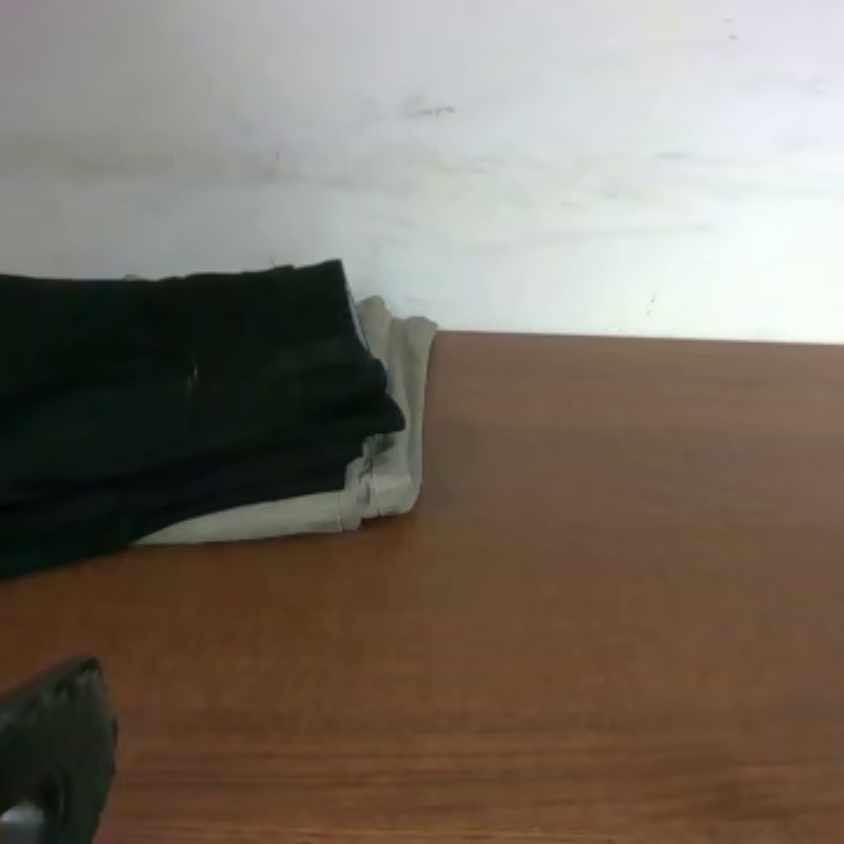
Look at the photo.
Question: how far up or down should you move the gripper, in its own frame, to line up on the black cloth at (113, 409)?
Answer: down: 98 millimeters

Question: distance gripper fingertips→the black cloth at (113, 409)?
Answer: 369 millimeters

